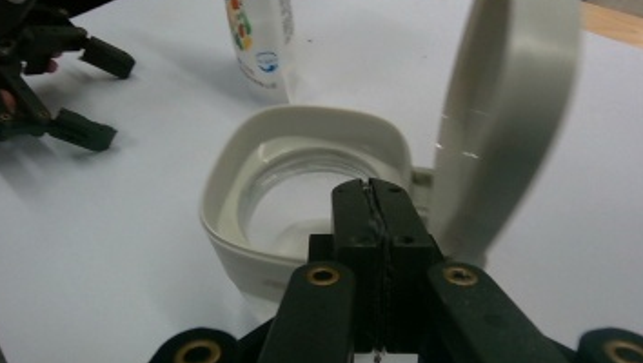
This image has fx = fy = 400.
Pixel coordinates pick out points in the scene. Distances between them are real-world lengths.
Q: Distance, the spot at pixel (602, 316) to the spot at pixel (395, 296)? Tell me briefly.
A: Straight line: 7.5 in.
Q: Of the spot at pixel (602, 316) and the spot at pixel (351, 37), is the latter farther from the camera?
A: yes
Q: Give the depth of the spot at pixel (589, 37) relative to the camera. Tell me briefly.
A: Roughly 14.4 in.
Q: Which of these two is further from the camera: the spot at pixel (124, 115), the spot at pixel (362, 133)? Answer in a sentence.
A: The more distant is the spot at pixel (124, 115).
